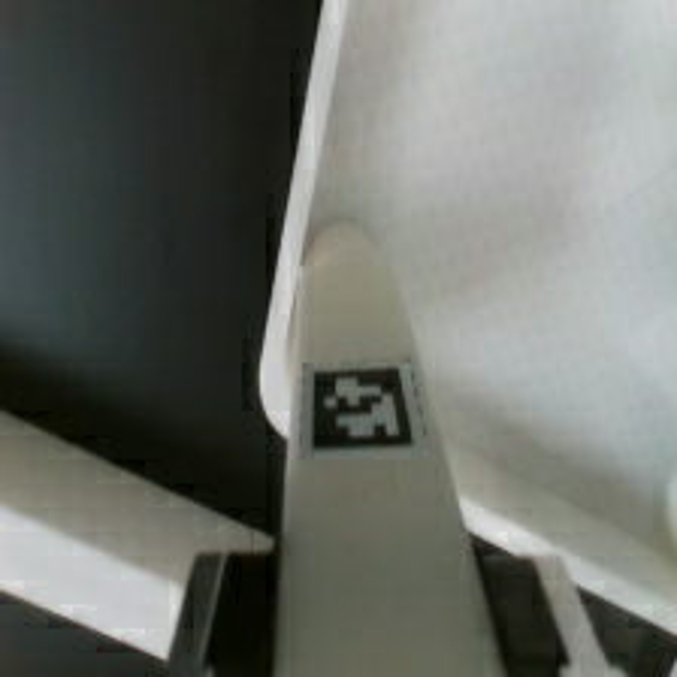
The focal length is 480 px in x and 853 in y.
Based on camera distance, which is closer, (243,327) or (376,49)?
(376,49)

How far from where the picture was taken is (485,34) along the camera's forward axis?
16.4cm

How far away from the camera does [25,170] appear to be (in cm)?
17.0

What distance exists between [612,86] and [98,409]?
205mm

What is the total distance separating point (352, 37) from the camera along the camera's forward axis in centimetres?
16.3

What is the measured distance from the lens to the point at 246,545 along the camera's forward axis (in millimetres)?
201

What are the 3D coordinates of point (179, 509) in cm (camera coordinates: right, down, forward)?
(-6.7, 4.1, 19.7)

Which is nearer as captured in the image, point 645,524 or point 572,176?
point 572,176

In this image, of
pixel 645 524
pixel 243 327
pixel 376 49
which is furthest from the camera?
pixel 645 524

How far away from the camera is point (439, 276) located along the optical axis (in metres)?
0.182

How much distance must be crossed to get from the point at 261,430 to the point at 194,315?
37 millimetres

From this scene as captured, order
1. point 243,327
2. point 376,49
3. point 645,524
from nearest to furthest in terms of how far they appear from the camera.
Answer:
point 376,49 < point 243,327 < point 645,524

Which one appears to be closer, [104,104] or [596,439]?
[104,104]

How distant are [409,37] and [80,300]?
0.436ft

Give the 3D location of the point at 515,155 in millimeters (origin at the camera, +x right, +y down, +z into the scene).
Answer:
(62, -36, 174)

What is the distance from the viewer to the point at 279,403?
0.567 feet

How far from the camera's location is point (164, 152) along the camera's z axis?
171 millimetres

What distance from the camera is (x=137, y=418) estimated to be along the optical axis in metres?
0.192

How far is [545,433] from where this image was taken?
19.9 cm

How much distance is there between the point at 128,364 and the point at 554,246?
0.166 m

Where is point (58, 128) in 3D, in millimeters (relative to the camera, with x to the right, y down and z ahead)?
(-99, -40, 168)

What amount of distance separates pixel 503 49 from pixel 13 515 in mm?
193

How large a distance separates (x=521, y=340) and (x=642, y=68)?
2.66 inches
